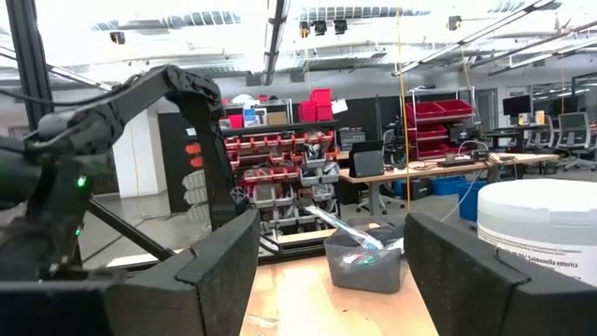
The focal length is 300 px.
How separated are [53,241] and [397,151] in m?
2.95

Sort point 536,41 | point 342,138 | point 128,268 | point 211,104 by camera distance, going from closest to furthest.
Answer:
point 211,104, point 128,268, point 342,138, point 536,41

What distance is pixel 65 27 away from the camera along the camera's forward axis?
11.318 ft

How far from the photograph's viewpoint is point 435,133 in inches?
171.19

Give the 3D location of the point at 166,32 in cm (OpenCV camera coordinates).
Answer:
(-166.0, -170.5, 379.2)

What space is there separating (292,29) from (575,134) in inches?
169.08

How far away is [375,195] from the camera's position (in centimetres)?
281.3

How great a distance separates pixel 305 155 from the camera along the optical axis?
2.29 metres

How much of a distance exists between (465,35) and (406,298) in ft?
17.73

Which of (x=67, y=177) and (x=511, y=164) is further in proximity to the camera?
(x=511, y=164)

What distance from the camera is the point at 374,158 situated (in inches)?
90.97

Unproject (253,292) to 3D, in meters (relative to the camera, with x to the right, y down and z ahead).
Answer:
(-0.085, 0.234, 0.565)

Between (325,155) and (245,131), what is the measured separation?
630mm

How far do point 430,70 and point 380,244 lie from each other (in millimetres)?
5350

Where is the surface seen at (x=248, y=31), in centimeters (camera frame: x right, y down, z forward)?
(-64.6, -177.5, 392.8)

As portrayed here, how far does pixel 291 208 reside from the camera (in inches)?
91.43

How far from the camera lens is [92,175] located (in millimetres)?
364

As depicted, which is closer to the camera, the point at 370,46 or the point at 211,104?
the point at 211,104

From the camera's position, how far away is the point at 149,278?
2.39 inches

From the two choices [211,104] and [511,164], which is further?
[511,164]

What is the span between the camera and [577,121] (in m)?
4.27

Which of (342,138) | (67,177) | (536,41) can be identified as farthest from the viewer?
(536,41)

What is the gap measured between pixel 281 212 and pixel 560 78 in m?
5.35
